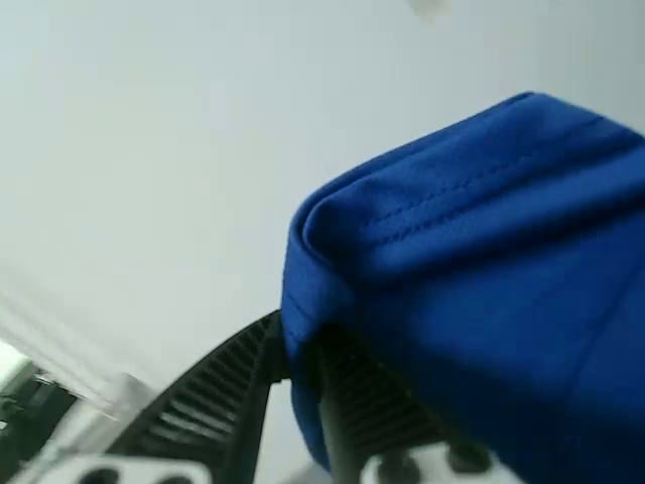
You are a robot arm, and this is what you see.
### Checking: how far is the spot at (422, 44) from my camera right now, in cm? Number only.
40

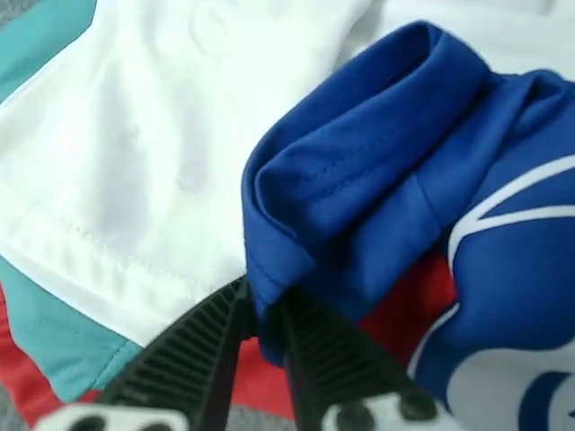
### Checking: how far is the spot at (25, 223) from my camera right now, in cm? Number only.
16

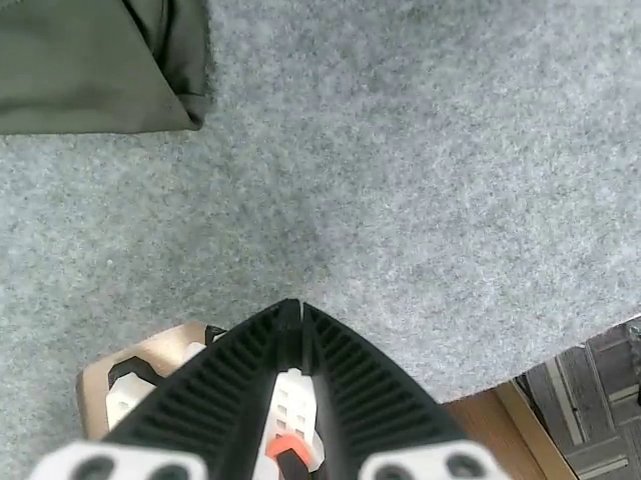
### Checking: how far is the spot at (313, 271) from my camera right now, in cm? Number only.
21

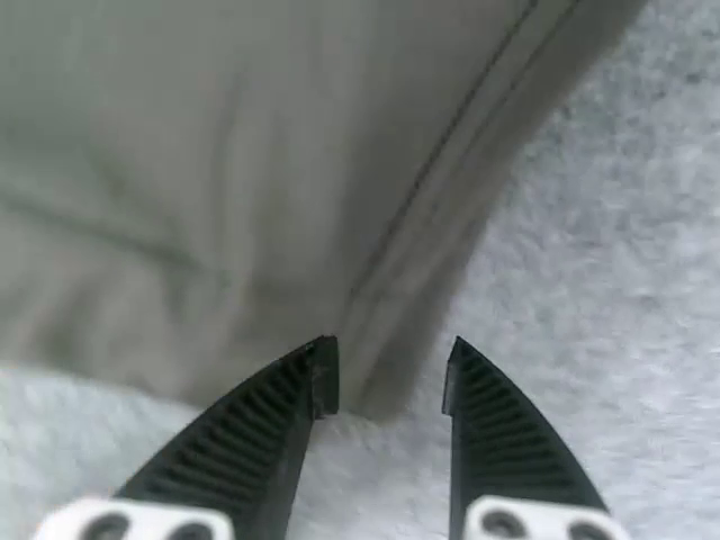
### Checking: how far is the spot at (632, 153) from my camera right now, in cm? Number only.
13

